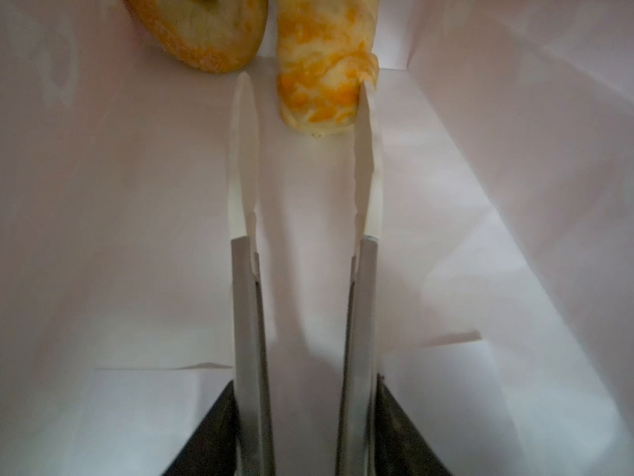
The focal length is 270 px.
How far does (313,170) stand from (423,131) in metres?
0.08

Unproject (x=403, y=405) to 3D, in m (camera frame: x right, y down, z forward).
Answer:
(0.035, 0.063, 0.109)

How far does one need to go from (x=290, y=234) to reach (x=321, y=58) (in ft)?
0.28

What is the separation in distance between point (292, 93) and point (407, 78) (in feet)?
0.37

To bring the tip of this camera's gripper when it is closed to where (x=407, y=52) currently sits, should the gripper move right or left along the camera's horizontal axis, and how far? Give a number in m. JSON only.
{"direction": "right", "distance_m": 0.075}

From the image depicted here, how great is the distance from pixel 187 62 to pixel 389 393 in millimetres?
212

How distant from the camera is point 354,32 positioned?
13.7 centimetres

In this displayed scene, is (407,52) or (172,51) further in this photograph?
(407,52)

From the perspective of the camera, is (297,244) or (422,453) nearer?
(422,453)

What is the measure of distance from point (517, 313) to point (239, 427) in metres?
0.12

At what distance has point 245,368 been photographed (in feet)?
0.26

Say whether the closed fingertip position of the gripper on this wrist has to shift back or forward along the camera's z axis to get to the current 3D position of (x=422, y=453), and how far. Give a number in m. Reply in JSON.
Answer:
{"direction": "back", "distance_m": 0.034}

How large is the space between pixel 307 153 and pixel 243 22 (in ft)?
0.29

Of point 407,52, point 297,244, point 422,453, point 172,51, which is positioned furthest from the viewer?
point 407,52

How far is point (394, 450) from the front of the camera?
65 mm

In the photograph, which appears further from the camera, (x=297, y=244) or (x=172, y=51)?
(x=172, y=51)

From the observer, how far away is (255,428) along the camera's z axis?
0.07 m

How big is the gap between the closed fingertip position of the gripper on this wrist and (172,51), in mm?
205

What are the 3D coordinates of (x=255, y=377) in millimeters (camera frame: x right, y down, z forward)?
(-18, 39, 78)

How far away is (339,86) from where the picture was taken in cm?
14.1

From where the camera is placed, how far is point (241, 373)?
0.258 feet

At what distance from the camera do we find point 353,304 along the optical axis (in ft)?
0.32

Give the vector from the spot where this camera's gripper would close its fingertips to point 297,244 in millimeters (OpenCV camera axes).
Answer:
(-5, -48, 41)

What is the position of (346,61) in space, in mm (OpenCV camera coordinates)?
(15, -85, 138)

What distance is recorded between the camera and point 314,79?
140 mm

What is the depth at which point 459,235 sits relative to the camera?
0.14 m

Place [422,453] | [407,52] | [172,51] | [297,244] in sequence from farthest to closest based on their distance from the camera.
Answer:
[407,52] → [172,51] → [297,244] → [422,453]
